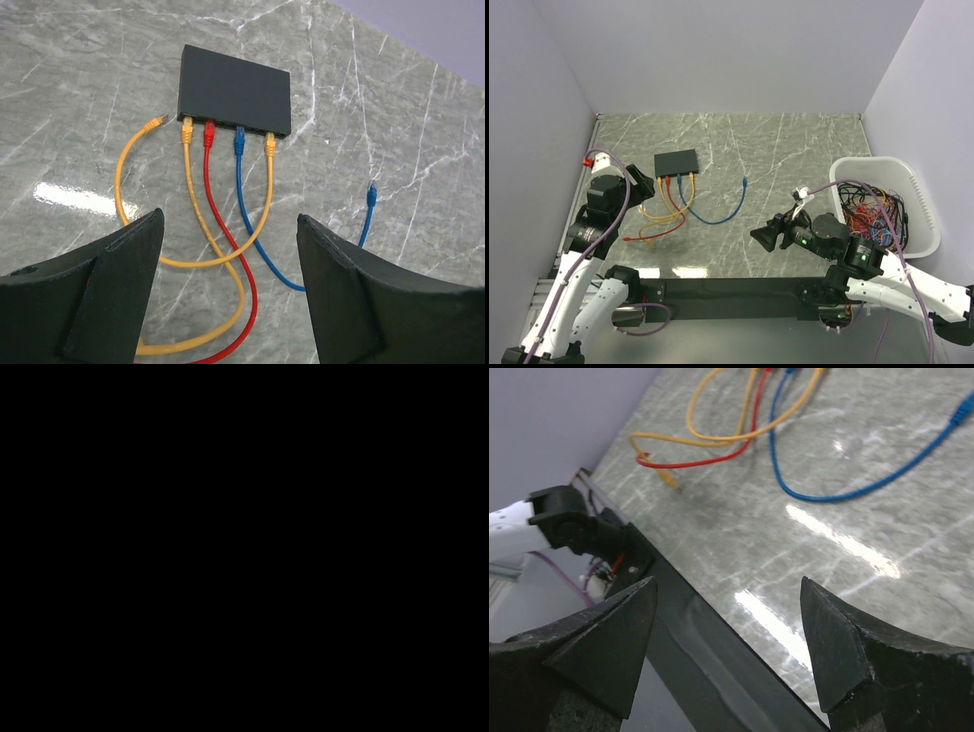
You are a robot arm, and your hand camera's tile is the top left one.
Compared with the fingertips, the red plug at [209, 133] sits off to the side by 3.8 cm left.
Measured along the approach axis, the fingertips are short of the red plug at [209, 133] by 21.0 cm.
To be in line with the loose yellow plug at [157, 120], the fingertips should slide 9.8 cm left.
